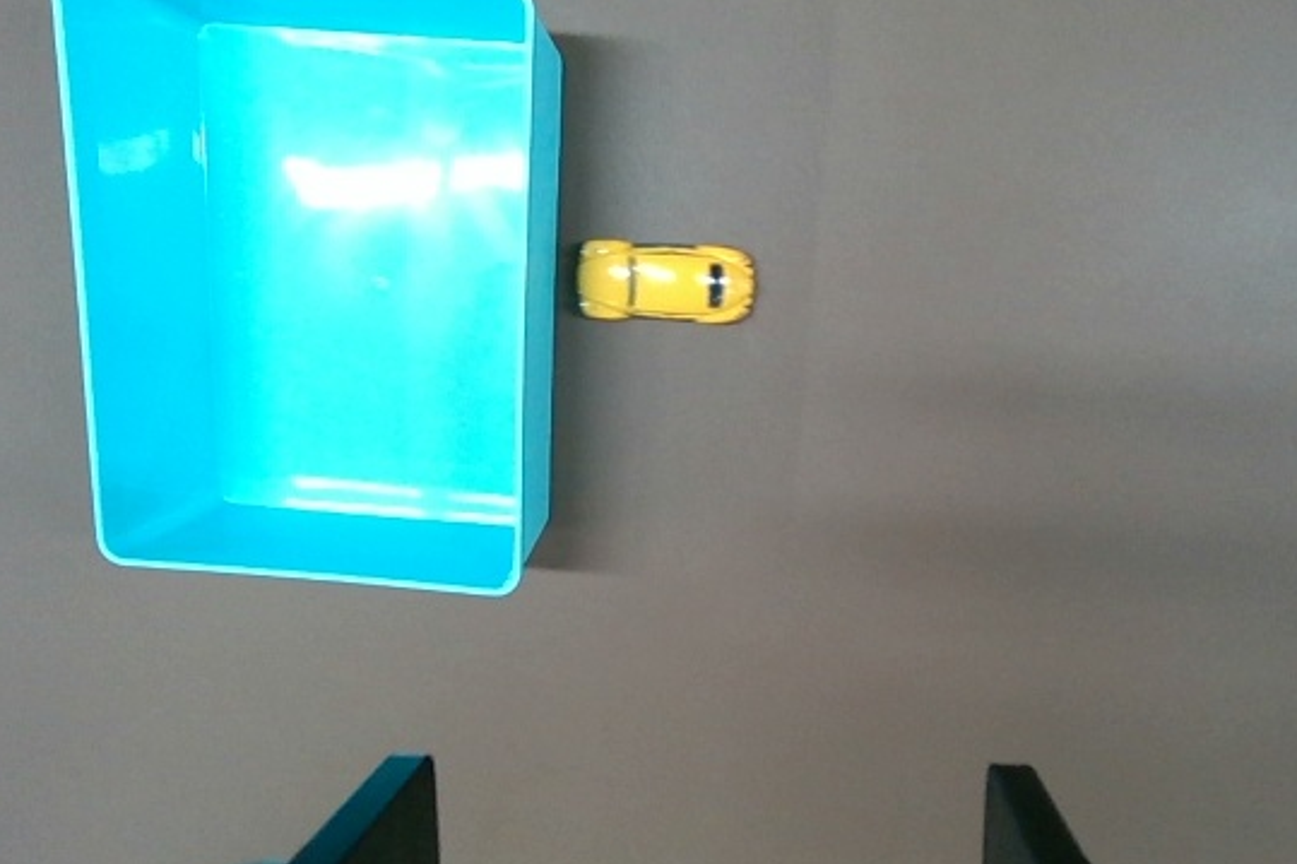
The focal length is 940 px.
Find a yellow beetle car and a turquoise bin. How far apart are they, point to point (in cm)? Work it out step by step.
Yellow beetle car: pixel (626, 280), depth ~ 55.6 cm
Turquoise bin: pixel (316, 148), depth ~ 57.0 cm
Offset in the image plane ~ 21.2 cm
Depth offset = 57.0 - 55.6 = 1.4 cm
Total distance = sqrt(offset in the image plane**2 + depth offset**2) = sqrt(21.2**2 + 1.4**2) = 21.2 cm
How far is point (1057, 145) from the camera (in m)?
0.561
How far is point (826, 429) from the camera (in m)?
0.601
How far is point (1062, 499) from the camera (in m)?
0.607
